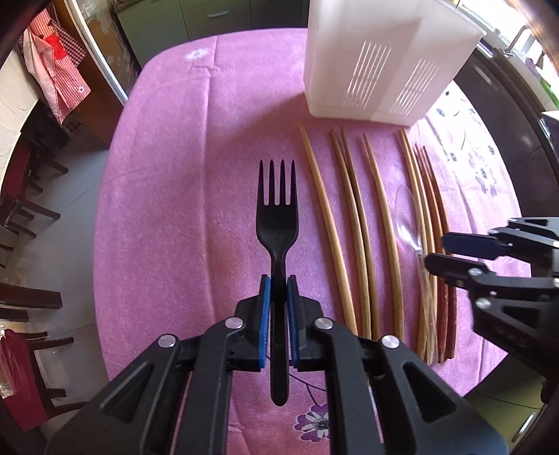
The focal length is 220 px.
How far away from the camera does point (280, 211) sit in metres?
0.130

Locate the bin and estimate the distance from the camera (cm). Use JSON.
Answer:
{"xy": [381, 63], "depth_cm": 11.6}

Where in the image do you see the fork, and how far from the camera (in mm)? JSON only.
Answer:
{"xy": [278, 224], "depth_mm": 129}

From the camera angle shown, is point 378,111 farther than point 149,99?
No

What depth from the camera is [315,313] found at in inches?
3.34

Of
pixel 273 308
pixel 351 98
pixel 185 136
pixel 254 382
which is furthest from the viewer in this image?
pixel 185 136

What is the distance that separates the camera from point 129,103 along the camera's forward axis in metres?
0.206

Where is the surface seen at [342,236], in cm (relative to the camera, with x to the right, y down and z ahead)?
(5.1, 0.5, 16.3)

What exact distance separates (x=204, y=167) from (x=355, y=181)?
0.432ft

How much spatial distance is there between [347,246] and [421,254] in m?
0.072

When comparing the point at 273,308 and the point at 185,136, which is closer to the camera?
the point at 273,308

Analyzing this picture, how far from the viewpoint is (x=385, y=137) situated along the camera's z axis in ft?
0.622

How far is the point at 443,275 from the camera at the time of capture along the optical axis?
0.382 ft

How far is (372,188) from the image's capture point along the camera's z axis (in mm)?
173

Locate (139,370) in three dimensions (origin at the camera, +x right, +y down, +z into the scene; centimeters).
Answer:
(-4.3, 4.4, 4.6)

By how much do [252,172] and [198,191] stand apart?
48mm

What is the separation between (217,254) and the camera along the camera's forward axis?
0.517 ft

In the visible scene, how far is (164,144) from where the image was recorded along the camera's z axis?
0.185 m

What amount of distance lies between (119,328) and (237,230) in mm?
143
